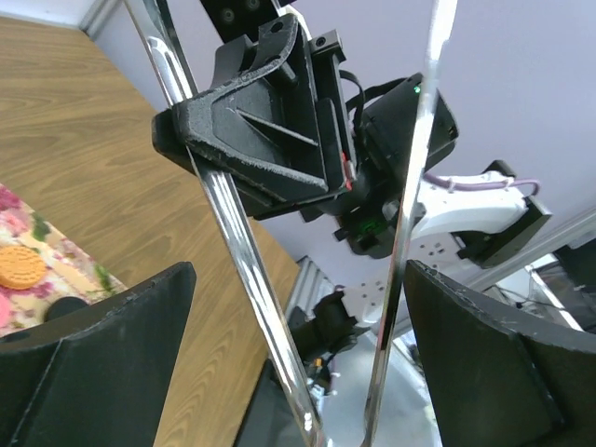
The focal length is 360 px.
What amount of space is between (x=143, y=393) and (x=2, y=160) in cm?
48.3

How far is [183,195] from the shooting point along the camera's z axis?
0.70 metres

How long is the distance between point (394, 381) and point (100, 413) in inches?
36.82

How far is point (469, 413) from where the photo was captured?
9.3 centimetres

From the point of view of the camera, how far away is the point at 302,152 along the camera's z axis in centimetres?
18.3

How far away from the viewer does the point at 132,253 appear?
20.14 inches

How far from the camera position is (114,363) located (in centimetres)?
8.8

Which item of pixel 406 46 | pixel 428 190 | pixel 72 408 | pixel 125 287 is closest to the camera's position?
pixel 72 408

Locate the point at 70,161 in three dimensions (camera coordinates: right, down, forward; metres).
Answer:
(-0.337, -0.094, 0.526)

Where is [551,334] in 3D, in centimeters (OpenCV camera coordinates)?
(5.2, 2.2, 7.4)

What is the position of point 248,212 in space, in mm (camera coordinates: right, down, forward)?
(-29, -7, 200)

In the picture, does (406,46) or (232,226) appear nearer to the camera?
(232,226)

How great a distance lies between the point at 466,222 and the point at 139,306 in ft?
1.28

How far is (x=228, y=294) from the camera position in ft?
2.04

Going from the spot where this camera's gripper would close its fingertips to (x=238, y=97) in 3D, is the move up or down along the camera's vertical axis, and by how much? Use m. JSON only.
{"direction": "up", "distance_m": 0.070}

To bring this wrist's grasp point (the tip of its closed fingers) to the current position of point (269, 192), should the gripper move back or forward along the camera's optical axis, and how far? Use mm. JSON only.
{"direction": "forward", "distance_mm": 24}

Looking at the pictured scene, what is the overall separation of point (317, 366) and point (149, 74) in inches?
28.71

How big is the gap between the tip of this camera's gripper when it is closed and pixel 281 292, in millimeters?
616

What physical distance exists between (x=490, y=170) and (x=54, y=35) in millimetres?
804

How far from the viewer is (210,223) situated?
0.71 metres

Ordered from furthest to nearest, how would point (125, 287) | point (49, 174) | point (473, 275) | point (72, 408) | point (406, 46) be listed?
point (473, 275) > point (406, 46) > point (49, 174) > point (125, 287) > point (72, 408)

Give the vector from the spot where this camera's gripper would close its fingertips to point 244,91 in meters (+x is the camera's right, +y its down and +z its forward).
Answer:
(-0.022, -0.074, 0.002)

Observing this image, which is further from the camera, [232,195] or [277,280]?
[277,280]

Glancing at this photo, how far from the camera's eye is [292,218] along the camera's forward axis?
0.90 meters

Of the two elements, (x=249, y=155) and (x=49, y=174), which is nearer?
(x=249, y=155)

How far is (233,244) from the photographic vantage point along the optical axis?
0.451 feet

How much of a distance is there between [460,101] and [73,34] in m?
0.81
